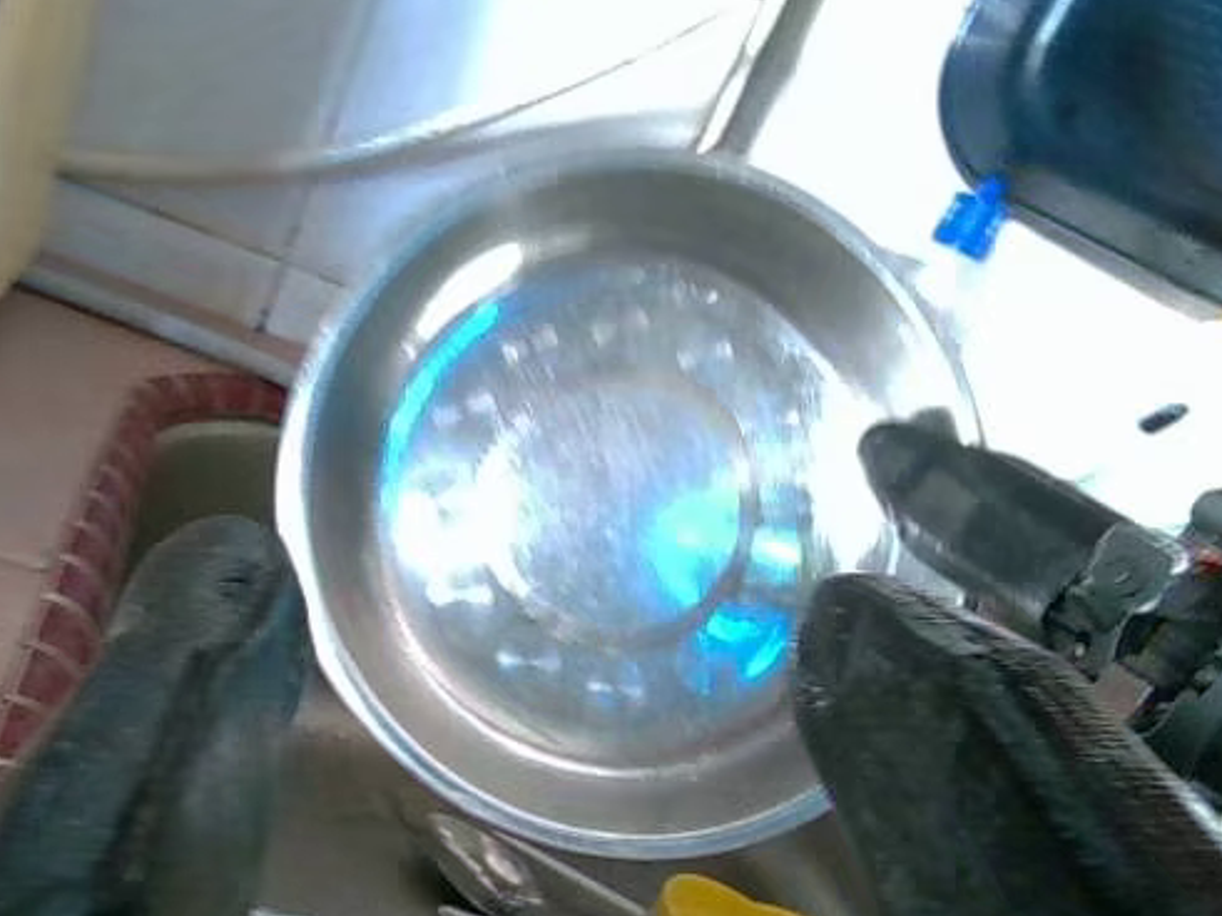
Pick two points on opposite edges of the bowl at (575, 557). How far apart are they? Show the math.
Real size ~ 15.7 cm
Edge pixels: (472, 813), (733, 166)
Apparent size = sqrt((733 - 472)**2 + (813 - 166)**2) = 698 px
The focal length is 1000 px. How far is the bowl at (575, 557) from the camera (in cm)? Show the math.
Distance from the camera = focal length * real size / apparent size = 1000 * 15.7 / 698 = 22.5 cm
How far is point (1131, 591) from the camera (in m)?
0.183
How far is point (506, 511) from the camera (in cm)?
24.3
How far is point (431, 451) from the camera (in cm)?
24.3
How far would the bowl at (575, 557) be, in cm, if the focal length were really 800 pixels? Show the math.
Distance from the camera = focal length * real size / apparent size = 800 * 15.7 / 698 = 18.0 cm
